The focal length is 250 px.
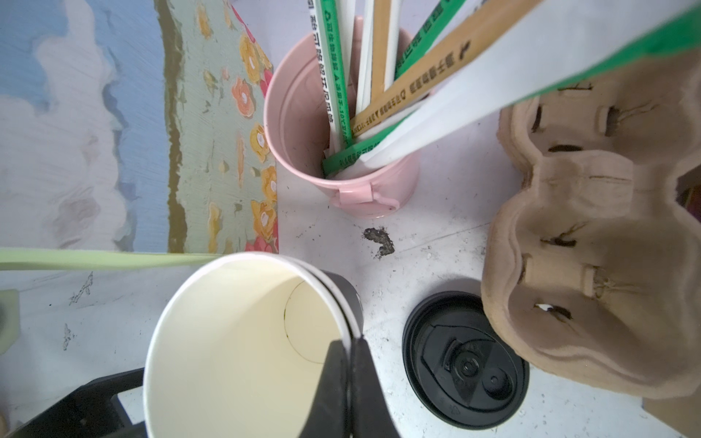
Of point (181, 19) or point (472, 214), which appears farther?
point (472, 214)

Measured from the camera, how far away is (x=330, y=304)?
9.1 cm

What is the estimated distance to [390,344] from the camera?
0.699 ft

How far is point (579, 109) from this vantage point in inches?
7.35

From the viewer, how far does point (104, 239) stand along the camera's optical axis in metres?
0.106

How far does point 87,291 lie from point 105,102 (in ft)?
1.040

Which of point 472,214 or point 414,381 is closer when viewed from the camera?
point 414,381

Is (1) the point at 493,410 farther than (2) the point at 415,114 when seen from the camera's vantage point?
Yes

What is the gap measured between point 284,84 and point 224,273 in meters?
0.110

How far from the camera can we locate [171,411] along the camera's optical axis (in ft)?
0.332

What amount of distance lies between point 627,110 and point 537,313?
0.478 feet

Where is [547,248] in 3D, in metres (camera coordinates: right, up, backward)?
(0.148, -0.025, -0.181)

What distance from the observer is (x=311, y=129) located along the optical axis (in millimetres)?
200

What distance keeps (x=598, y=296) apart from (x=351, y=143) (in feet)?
0.651

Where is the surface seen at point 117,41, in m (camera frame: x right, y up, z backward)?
(-0.111, 0.077, -0.119)

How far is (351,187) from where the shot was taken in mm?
132

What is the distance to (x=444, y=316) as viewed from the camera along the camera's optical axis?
0.184 metres

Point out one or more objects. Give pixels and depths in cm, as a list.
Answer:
- green cup (227, 341): 13.1 cm
